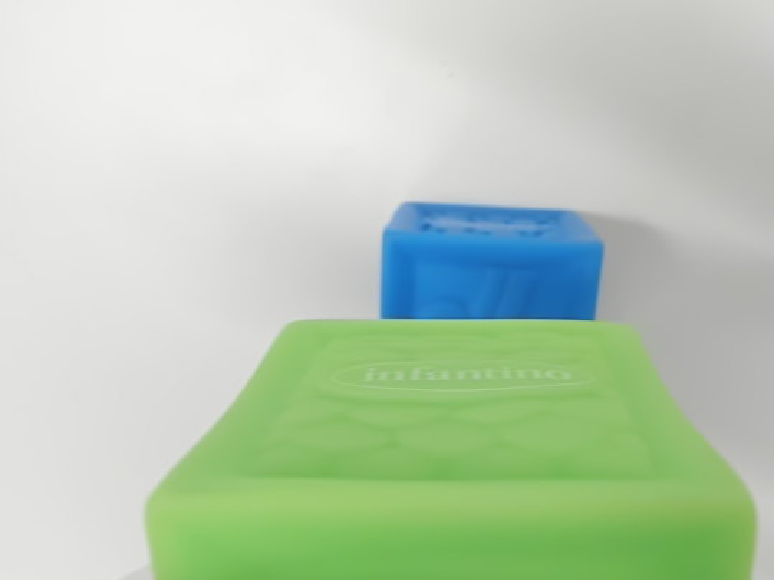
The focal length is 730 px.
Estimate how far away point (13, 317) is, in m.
0.231
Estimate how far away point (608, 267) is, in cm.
22.6
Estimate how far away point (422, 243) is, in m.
0.174
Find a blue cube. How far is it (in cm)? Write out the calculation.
Location: (457, 260)
Edges: (384, 260), (600, 260)
Size in pixels = 600 - 384 = 216 px
Real size ≈ 5.2 cm
Distance = focal length · real size / size in pixels = 730 · 5.2 / 216 = 17.6 cm
